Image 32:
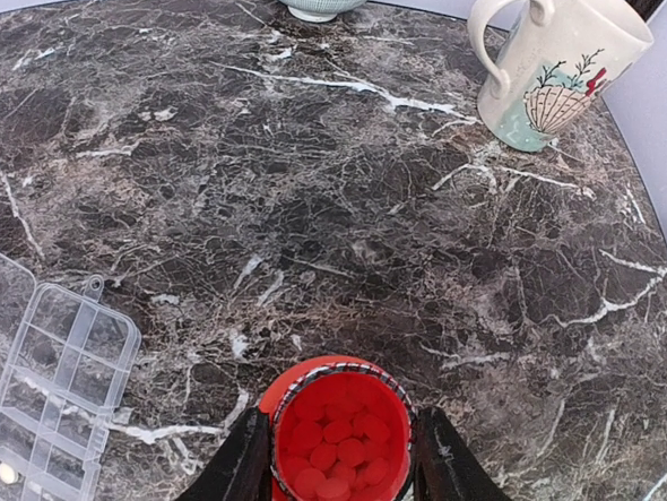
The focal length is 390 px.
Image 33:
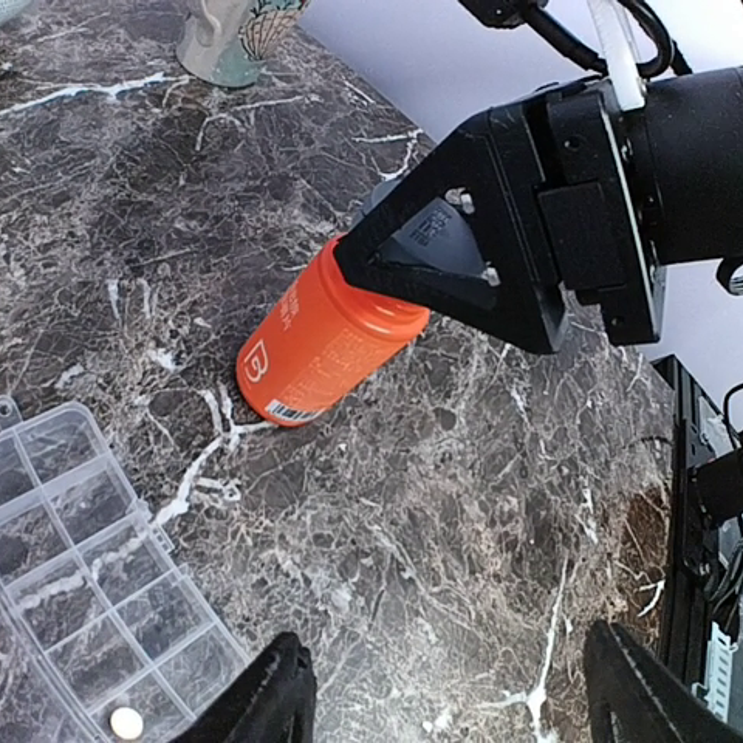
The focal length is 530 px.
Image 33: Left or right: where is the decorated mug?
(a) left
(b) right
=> a
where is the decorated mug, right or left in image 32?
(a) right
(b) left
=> a
